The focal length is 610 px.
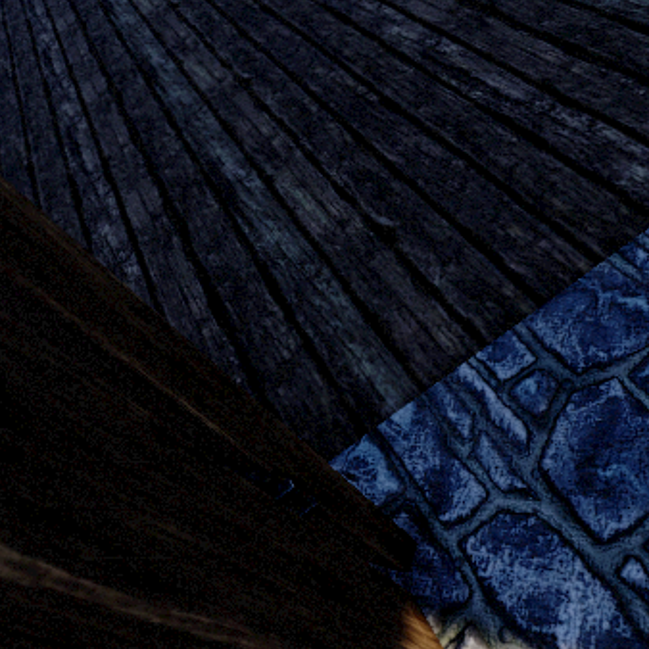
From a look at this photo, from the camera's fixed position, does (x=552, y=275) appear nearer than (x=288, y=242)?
Yes

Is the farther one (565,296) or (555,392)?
(565,296)

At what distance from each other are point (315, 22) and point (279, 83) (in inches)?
25.0

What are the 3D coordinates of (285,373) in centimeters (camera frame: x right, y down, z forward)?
(-13, 19, 239)

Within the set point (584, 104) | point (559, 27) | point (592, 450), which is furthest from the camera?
point (559, 27)

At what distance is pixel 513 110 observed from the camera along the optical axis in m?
2.70

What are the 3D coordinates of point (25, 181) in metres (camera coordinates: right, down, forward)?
(-1.98, -0.96, 4.65)

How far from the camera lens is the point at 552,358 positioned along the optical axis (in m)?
1.86

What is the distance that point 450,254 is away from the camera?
2.35m

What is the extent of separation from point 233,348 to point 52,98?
12.6ft

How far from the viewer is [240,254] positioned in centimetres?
299

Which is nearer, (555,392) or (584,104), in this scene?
(555,392)

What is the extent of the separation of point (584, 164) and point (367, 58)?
1.71 metres

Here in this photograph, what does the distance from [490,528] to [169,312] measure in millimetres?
1867

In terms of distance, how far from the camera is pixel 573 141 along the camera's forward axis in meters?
2.41

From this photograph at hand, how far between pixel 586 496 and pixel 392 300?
1066mm

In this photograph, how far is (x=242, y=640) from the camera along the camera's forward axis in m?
0.71

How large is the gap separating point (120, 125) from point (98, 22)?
2281 mm

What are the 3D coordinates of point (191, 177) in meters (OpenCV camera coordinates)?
(-0.71, -0.81, 3.65)

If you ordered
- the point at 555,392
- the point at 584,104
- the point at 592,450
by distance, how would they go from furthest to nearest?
the point at 584,104, the point at 555,392, the point at 592,450

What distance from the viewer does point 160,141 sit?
162 inches

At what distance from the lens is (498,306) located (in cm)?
209

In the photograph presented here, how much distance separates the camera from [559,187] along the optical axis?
229 centimetres
